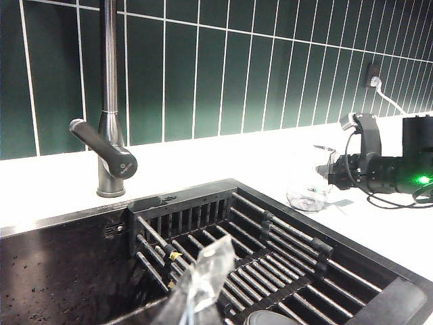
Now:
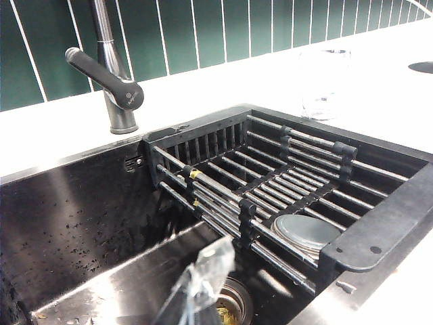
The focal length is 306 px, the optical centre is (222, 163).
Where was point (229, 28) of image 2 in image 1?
[226, 106]
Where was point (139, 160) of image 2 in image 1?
[119, 227]
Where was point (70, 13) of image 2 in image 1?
[80, 78]
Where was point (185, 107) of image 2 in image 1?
[174, 175]
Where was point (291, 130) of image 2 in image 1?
[273, 216]
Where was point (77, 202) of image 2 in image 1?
[49, 265]
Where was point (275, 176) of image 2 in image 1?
[253, 260]
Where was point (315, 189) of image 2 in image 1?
[290, 281]
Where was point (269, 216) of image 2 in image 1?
[243, 308]
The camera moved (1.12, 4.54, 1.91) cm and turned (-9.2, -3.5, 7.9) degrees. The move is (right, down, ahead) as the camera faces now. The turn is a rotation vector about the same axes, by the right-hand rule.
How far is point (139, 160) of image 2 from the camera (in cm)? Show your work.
In image 1: (119, 227)
Lens distortion: small
Corrected for the turn = (119, 227) rotated by (9.2, 3.5, -7.9) degrees = (148, 188)
Parallax in y = 188 − 160 = 28 px
Pixels from centre = 188 − 163 = 25 px
Depth = (focal length × move down − pixels from centre × move ahead) / parallax = (306 × 4.54 − 25 × 1.91) / 28 = (1389.24 − 47.75) / 28 = 1341.49 / 28 = 47.9 cm
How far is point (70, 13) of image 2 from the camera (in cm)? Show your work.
In image 1: (80, 78)
Lens distortion: small
Corrected for the turn = (80, 78) rotated by (9.2, 3.5, -7.9) degrees = (81, 46)
Parallax in y = 46 − 13 = 33 px
Pixels from centre = 46 − 163 = -117 px
Depth = (focal length × move down − pixels from centre × move ahead) / parallax = (306 × 4.54 − (-117) × 1.91) / 33 = (1389.24 − (-223.47)) / 33 = 1612.71 / 33 = 48.9 cm
